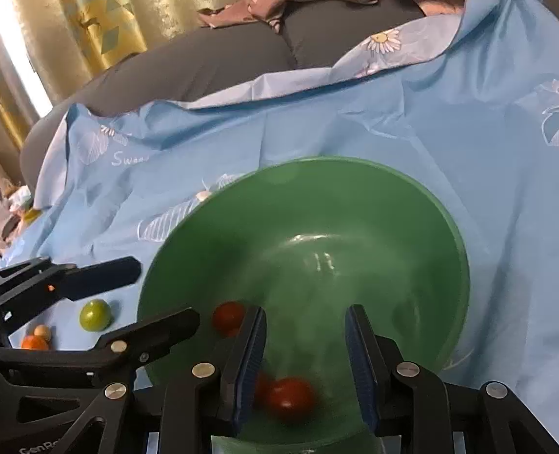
How far away does pixel <248, 363> sit from the point where this was shot?

84 mm

Distance of the green fruit located at <93, 314> from the lens?

268 mm

In this photo, does the green bowl located at <408, 204> lie less than 89 mm from the point the shot was taken from? Answer yes or no.

No

does pixel <448, 198> sit closer to the lens than pixel <192, 387> does
Answer yes or no.

No

What's the camera's distance to pixel <490, 8>?

303 mm

At what distance from the camera does pixel <269, 342> appear?

217 mm

